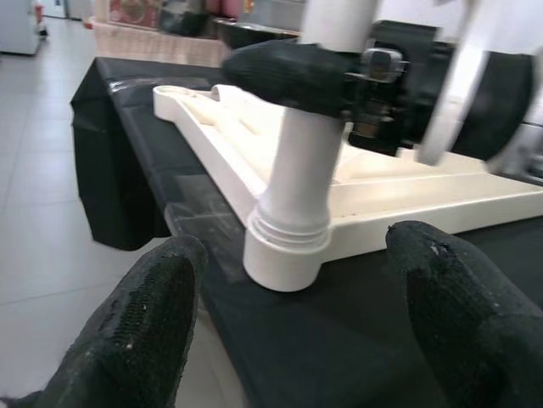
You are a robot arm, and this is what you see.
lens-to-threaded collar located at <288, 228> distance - 213 millimetres.
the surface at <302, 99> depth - 154 millimetres.
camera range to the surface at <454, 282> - 68 millimetres.
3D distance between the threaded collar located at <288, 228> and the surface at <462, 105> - 118 millimetres.
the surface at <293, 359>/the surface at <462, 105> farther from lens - The surface at <293, 359>.
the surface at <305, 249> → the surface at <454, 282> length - 150 millimetres.
